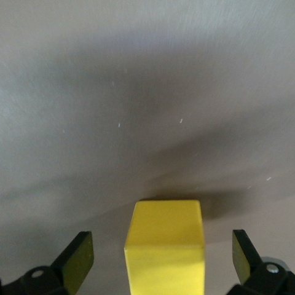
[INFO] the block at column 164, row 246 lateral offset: right 0.2 cm
